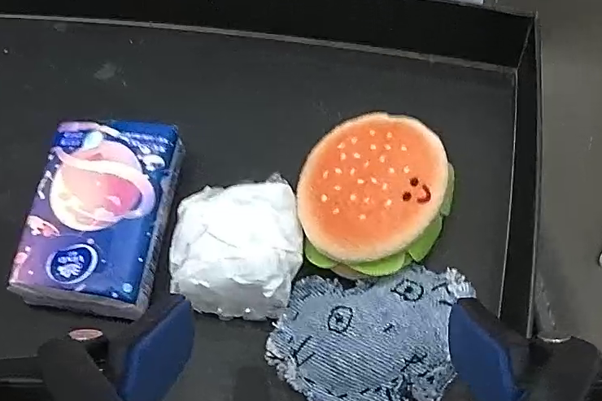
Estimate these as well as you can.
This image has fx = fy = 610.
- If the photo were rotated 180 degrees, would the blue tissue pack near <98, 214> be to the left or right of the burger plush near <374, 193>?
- right
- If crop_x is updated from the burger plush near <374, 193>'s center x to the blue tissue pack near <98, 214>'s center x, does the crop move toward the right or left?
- left
